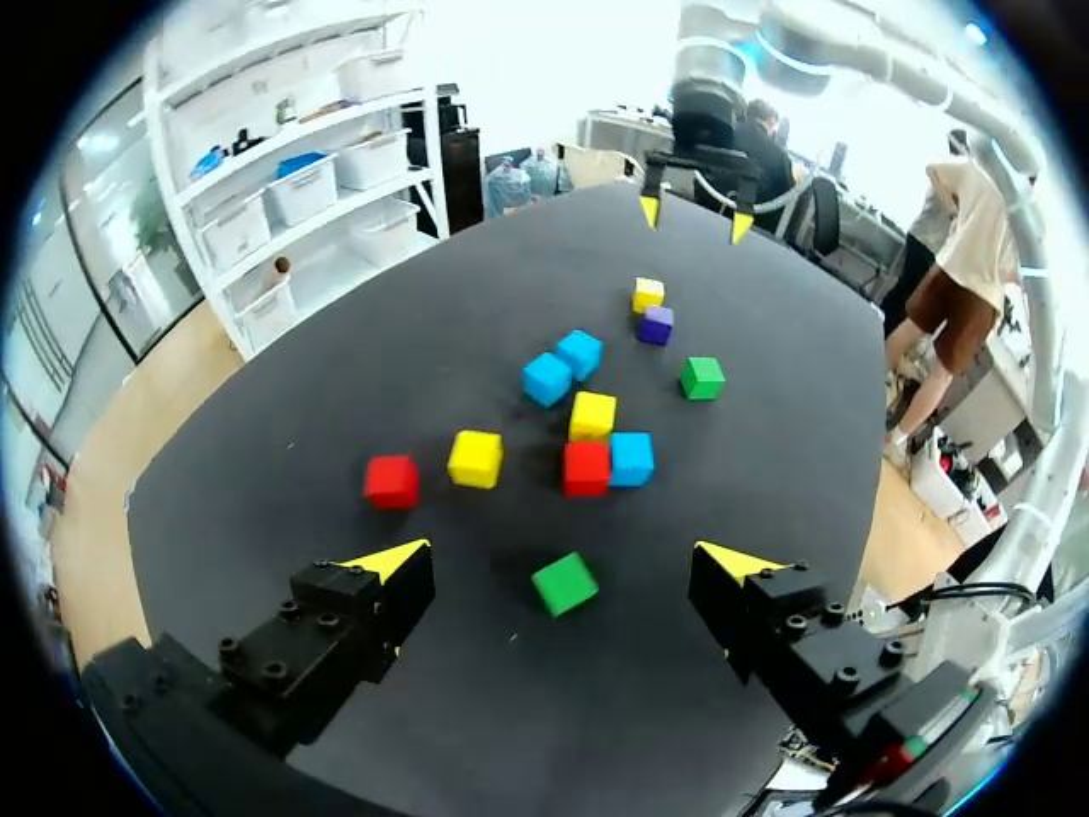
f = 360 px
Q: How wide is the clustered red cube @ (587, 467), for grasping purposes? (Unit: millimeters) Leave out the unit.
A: 33
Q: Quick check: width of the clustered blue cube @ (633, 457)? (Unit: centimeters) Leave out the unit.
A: 3.2
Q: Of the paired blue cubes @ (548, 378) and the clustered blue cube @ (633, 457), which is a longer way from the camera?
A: paired blue cubes
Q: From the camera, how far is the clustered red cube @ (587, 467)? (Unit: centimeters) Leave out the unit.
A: 25.4
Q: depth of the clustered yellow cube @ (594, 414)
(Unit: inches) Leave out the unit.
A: 11.1
